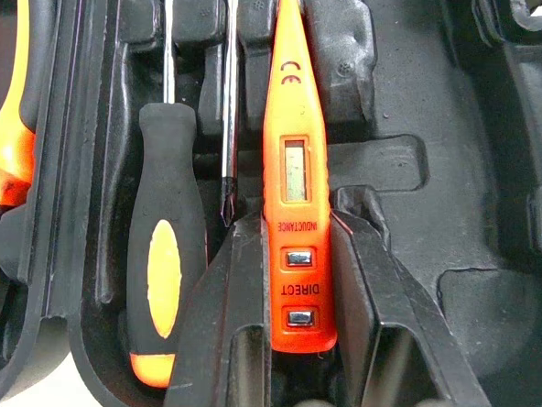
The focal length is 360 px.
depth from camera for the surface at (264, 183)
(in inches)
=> 3.5 inches
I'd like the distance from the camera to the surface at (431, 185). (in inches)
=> 4.5 inches
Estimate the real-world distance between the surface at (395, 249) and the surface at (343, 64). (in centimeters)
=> 5.7 centimeters
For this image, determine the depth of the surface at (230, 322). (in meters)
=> 0.060 meters
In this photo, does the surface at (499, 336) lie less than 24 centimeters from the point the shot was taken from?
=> yes
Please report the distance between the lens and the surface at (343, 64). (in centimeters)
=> 10.3 centimeters
